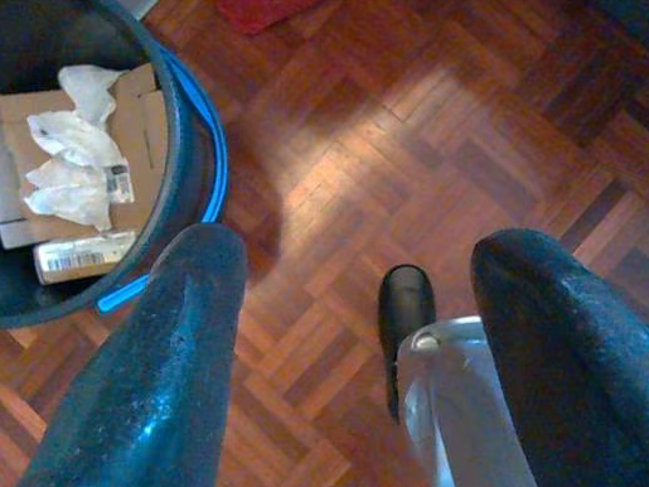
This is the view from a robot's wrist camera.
Q: What is the depth value of the spot at 169,345, in mm?
A: 63 millimetres
Q: Looking at this photo, what's the depth of the spot at 203,273, in mm?
A: 77 millimetres
Q: How far does the parquet floor at pixel 422,110 lie from the point of view of this shot, in mm?
A: 639 millimetres
Q: What's the additional depth of the spot at 571,49 compared with the dark waste bin at pixel 189,148, in mm?
A: 184 millimetres
